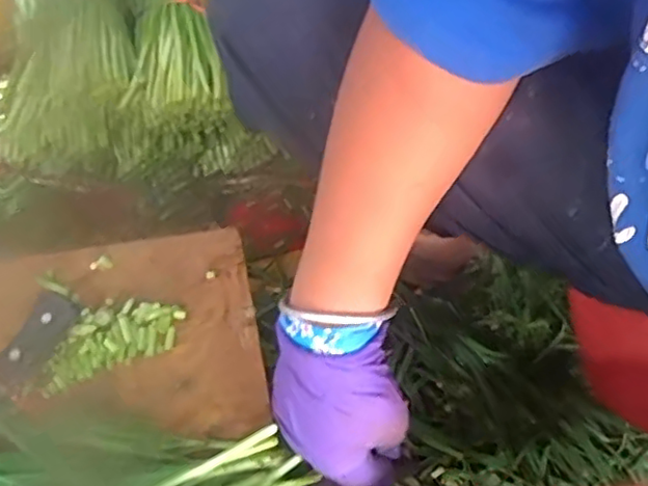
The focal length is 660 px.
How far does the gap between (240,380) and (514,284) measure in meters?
0.324

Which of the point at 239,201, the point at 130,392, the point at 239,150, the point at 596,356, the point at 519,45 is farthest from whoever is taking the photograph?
the point at 239,201

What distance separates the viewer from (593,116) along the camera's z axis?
1.235 feet

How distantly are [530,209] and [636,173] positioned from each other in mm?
110

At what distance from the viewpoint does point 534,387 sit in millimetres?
577

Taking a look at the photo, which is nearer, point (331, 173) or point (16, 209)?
point (331, 173)

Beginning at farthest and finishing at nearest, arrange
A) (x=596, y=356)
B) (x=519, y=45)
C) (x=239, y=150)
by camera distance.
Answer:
1. (x=239, y=150)
2. (x=596, y=356)
3. (x=519, y=45)

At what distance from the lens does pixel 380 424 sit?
0.372 metres

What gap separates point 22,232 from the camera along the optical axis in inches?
34.07

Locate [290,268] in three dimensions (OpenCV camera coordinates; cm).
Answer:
(-4.1, 3.2, 80.8)

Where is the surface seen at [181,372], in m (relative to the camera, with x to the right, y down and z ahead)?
(-0.103, 0.094, 0.477)

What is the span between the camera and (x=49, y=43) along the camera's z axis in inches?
24.69

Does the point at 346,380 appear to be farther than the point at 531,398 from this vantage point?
No

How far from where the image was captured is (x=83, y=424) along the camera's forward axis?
0.451m

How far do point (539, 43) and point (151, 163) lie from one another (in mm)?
497

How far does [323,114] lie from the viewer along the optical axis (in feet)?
1.349

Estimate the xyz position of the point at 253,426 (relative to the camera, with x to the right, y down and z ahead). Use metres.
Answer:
(-0.050, 0.130, 0.466)

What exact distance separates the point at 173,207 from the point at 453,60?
1.923 ft

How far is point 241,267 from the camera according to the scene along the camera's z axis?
51.9cm

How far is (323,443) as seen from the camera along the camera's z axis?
372mm

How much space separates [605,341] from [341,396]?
26.8 centimetres

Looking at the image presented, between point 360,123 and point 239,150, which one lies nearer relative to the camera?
point 360,123

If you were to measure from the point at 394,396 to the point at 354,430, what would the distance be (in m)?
0.029
